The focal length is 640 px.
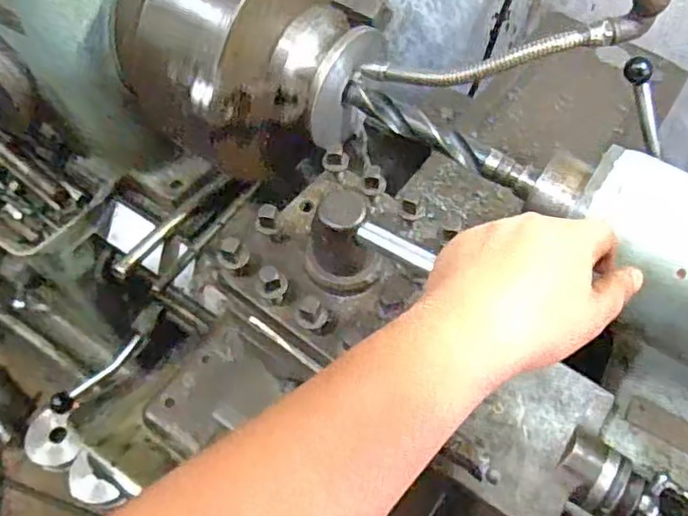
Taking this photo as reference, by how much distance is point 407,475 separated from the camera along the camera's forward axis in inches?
12.89

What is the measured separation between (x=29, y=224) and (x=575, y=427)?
643 millimetres

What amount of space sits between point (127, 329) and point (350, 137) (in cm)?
50.8

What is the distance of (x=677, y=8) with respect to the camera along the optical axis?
3.220 feet

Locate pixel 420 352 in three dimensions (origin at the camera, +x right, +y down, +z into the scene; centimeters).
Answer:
(3.9, 4.7, 31.8)

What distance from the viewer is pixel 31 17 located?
610mm

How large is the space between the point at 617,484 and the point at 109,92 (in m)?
0.602

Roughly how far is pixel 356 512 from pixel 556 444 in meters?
0.254

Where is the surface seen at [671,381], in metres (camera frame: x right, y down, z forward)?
(0.310, 0.116, 0.584)

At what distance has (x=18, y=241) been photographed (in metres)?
0.783

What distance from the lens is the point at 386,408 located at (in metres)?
0.319

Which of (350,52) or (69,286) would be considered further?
(69,286)

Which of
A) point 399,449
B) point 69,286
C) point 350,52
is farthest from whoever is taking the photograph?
point 69,286

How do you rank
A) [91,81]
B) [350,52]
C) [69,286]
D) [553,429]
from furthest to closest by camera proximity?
[69,286]
[91,81]
[350,52]
[553,429]

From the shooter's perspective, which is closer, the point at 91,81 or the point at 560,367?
the point at 560,367

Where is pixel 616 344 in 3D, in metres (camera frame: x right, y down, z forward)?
(0.265, 0.083, 0.603)

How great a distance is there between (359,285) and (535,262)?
17.2 centimetres

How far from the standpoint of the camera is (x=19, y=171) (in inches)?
31.80

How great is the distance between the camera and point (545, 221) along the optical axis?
361 millimetres

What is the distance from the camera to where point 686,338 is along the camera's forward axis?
48.1cm

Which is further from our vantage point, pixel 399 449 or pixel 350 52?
pixel 350 52

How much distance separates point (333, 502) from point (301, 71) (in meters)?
0.405

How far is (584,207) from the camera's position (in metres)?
0.494
